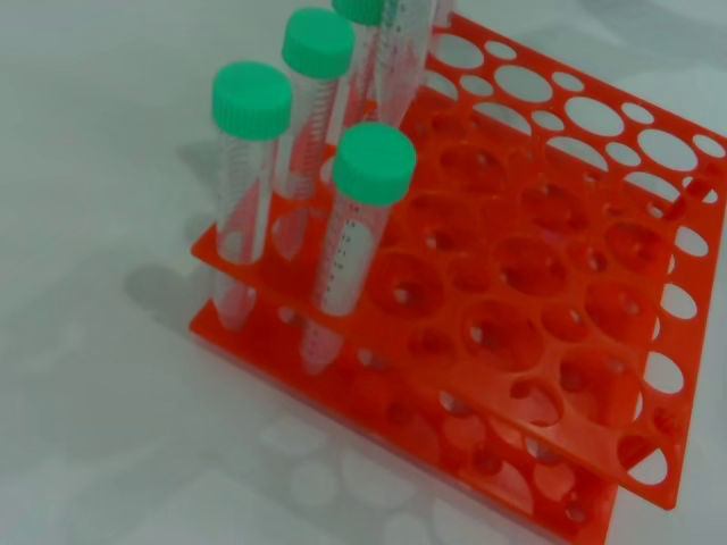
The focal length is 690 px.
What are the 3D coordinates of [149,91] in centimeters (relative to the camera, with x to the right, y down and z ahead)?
(-9.7, -8.7, 32.9)

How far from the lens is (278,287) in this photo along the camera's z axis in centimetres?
21.3

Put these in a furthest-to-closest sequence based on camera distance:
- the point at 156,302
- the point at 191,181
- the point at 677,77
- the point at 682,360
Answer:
the point at 677,77 > the point at 191,181 > the point at 156,302 > the point at 682,360

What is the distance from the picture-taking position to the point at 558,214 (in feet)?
0.907

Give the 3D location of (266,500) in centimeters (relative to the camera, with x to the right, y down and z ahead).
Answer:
(-2.8, 7.1, 22.1)

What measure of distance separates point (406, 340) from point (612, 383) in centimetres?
9.7

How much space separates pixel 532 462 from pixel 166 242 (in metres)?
0.161

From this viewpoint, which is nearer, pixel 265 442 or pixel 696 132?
pixel 265 442

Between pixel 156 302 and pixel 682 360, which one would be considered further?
pixel 156 302

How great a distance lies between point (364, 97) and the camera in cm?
25.5

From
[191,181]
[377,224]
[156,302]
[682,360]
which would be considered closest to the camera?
[377,224]

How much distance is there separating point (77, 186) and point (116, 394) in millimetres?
98

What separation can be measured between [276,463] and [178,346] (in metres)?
0.056

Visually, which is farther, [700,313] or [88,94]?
[88,94]

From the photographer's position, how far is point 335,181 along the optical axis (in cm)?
16.5

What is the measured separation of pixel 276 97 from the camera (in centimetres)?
17.0

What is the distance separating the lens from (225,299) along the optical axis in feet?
0.761

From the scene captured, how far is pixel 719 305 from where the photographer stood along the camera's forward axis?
32.6 cm

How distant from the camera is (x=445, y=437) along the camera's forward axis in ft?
0.788

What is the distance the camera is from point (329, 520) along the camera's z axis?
222 mm

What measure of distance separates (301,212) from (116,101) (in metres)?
0.134

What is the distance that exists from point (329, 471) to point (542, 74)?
21.8 centimetres

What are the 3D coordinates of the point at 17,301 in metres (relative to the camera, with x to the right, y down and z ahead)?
(-0.119, 0.009, 0.246)
